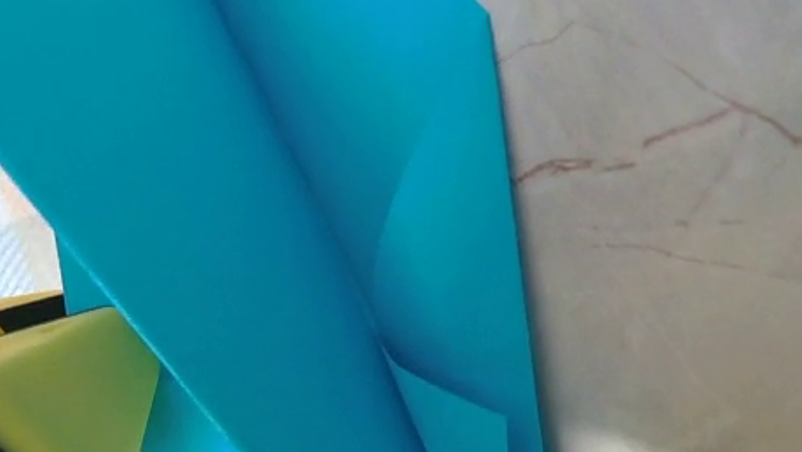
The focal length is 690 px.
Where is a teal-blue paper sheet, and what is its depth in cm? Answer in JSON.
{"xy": [227, 77], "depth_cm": 9.7}
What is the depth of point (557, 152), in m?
0.08
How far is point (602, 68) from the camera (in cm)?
7.1
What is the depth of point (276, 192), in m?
0.10
